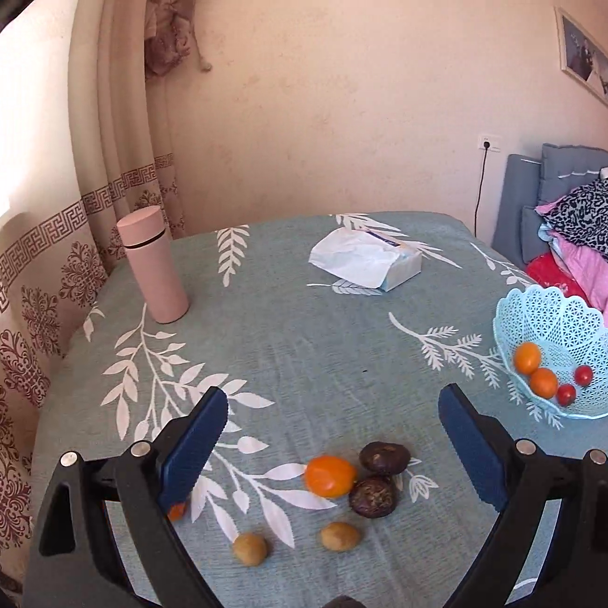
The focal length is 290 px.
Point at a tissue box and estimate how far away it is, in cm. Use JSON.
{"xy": [368, 258], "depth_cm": 40.1}
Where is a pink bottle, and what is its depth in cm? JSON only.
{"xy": [142, 228], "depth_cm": 28.4}
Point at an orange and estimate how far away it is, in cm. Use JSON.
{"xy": [329, 475], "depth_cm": 19.6}
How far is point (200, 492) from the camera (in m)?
0.197
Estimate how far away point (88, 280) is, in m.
0.413
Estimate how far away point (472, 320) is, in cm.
37.5
